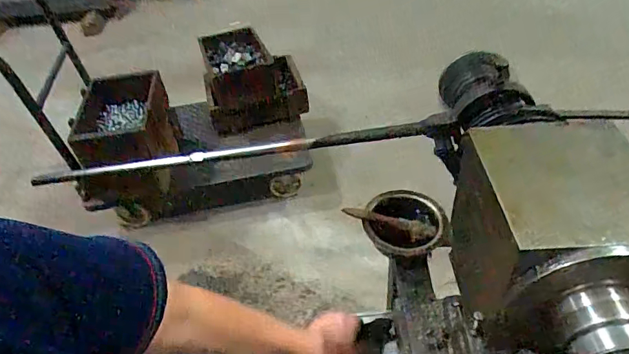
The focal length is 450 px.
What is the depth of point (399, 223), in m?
0.721
